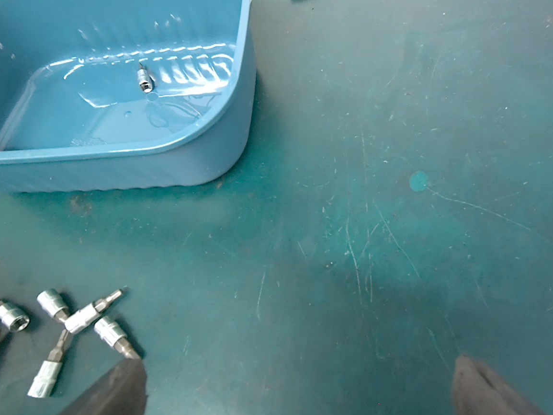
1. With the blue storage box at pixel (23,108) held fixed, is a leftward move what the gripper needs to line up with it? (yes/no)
Yes.
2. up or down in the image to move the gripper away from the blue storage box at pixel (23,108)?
Down.
